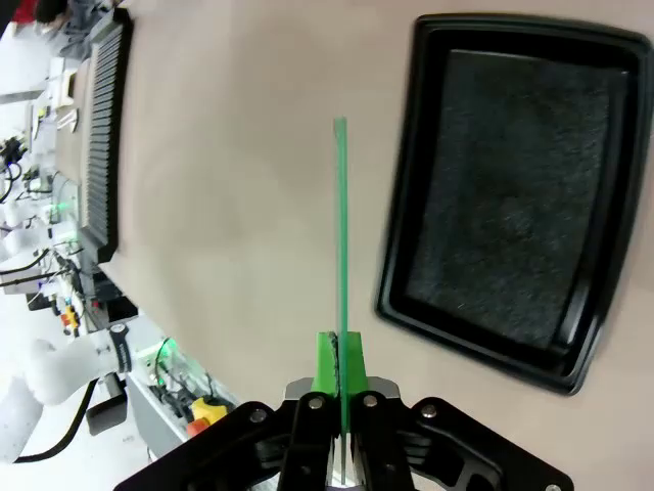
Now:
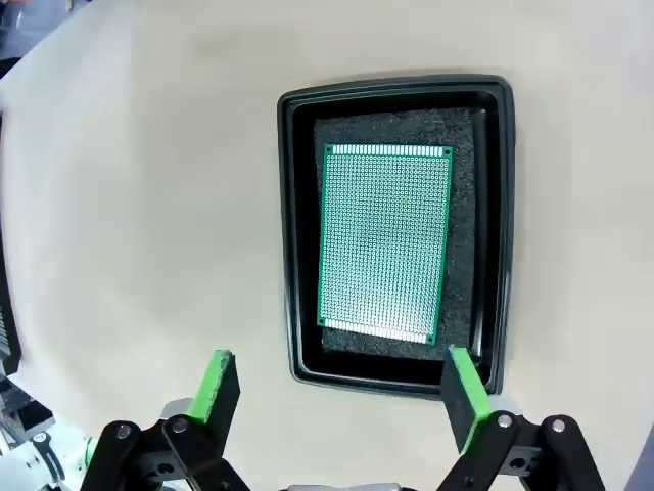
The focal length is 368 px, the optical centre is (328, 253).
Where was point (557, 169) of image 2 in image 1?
out of view
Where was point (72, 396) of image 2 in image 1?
[157, 292]
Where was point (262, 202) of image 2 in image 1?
[381, 126]
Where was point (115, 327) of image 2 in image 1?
[213, 231]
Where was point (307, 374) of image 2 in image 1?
[389, 315]
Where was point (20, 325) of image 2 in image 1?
[123, 219]
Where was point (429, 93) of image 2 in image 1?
[569, 39]
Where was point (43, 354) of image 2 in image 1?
[139, 248]
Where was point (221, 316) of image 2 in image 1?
[318, 236]
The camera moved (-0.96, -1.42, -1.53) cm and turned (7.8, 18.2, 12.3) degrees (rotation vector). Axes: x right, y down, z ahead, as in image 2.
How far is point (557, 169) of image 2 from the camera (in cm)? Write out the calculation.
Same point in image 1: out of view, so can't triangulate
Estimated depth ≈ 19.4 cm
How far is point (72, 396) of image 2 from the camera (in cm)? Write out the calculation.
Same point in image 1: (157, 292)
Lens distortion: too large to triangulate
Estimated depth ≈ 42.5 cm
